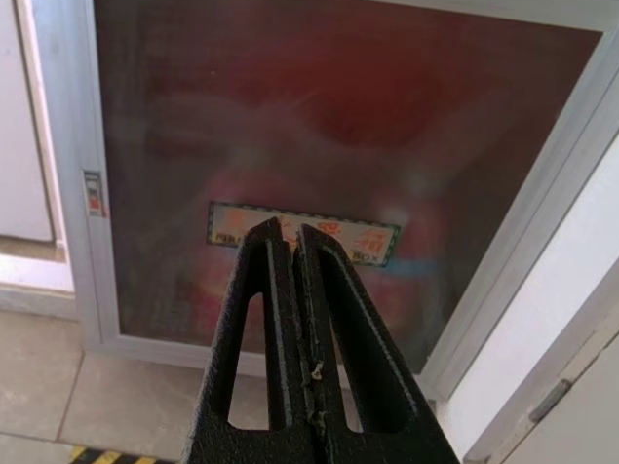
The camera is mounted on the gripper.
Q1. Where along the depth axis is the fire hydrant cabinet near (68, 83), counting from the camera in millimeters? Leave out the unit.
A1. 772

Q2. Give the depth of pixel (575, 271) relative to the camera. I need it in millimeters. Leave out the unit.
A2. 852

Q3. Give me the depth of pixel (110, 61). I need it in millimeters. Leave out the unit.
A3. 754

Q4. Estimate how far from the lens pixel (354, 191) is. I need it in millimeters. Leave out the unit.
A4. 888

